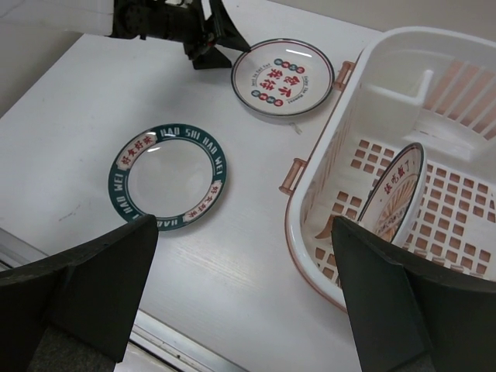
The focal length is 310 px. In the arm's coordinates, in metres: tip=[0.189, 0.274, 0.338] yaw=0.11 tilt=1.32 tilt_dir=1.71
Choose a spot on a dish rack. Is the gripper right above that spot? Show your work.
Dish rack: pixel (421, 84)
Where the gripper would land: (269, 294)
Gap right in the image ≈ 0.236 m
Gap up in the image ≈ 0.288 m
Image right, in the arm's axes = (cos(yaw), sin(yaw)) = (cos(0.11), sin(0.11)) = (0.994, 0.110)
Image up, in the arm's axes = (-sin(yaw), cos(yaw)) = (-0.110, 0.994)
Move = gap right × image right + gap up × image up = 0.236 × (0.994, 0.110) + 0.288 × (-0.110, 0.994) = (0.203, 0.312) m
Goal = tip + move = (0.189, 0.274) + (0.203, 0.312) = (0.392, 0.586) m
Distance to move = √(0.203² + 0.312²) = 0.372 m
Lined up (within 0.02 m)? 0.372 ≥ 0.02, so no
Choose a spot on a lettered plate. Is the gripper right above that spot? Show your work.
Lettered plate: pixel (395, 190)
Where the gripper would land: (269, 294)
Gap right in the image ≈ 0.162 m
Gap up in the image ≈ 0.111 m
Image right, in the arm's axes = (cos(yaw), sin(yaw)) = (cos(0.11), sin(0.11)) = (0.994, 0.110)
Image up, in the arm's axes = (-sin(yaw), cos(yaw)) = (-0.110, 0.994)
Move = gap right × image right + gap up × image up = 0.162 × (0.994, 0.110) + 0.111 × (-0.110, 0.994) = (0.149, 0.128) m
Goal = tip + move = (0.189, 0.274) + (0.149, 0.128) = (0.338, 0.402) m
Distance to move = √(0.149² + 0.128²) = 0.196 m
Lined up (within 0.02 m)? 0.196 ≥ 0.02, so no
